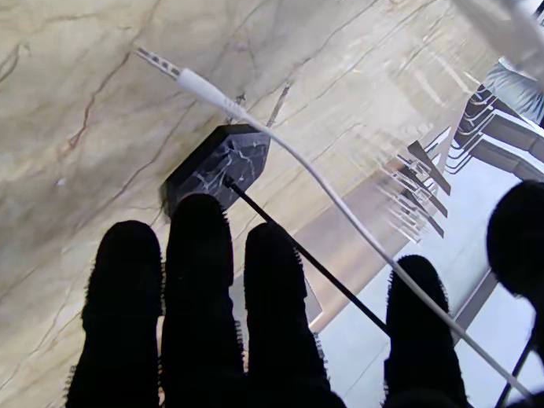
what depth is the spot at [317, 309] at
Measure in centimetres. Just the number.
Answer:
67.7
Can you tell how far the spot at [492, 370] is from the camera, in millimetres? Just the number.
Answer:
724
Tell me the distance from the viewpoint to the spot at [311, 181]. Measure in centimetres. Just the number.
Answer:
54.1
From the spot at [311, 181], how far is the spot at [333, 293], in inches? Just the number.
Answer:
9.7
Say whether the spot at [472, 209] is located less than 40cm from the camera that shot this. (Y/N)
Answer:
N.
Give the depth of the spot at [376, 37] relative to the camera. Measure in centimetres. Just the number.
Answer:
37.1
